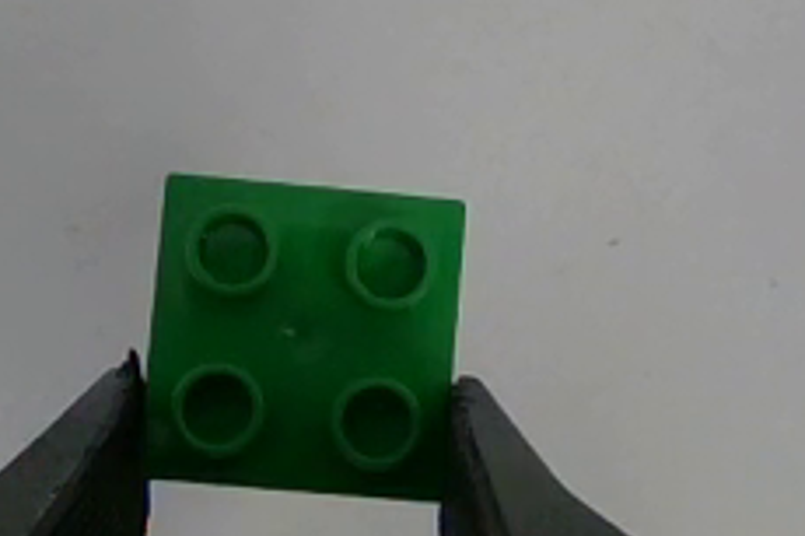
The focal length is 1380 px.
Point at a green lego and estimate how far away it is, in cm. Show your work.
Position in the image: (302, 299)
Opposite edges: (289, 490), (316, 186)
Apparent size = √((316 − 289)² + (490 − 186)²) = 305 px
Actual size ≈ 3.2 cm
Depth = focal length × actual size ÷ apparent size = 1380 × 3.2 ÷ 305 = 14.5 cm
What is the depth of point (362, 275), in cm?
14.3
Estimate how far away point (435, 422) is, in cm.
14.1
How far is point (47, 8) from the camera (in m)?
0.334
